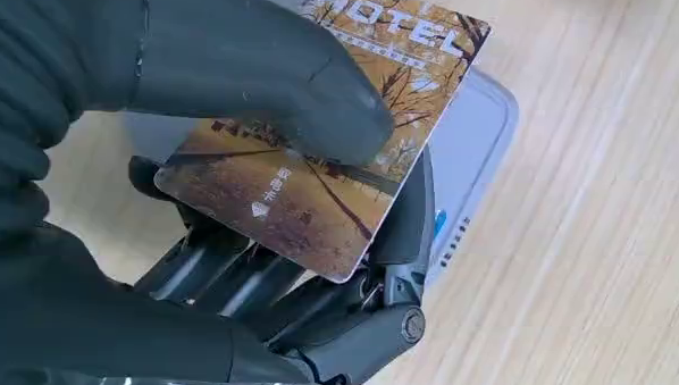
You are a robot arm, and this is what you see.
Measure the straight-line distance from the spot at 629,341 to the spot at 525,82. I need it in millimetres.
129 millimeters
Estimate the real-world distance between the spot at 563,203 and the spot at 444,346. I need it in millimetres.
80 millimeters
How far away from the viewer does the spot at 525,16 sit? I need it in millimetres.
199 millimeters
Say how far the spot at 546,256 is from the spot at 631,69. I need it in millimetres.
90 millimeters
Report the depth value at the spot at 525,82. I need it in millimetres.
201 millimeters
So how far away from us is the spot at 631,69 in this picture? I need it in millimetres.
207 millimeters
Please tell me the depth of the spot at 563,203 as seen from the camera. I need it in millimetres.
204 millimeters
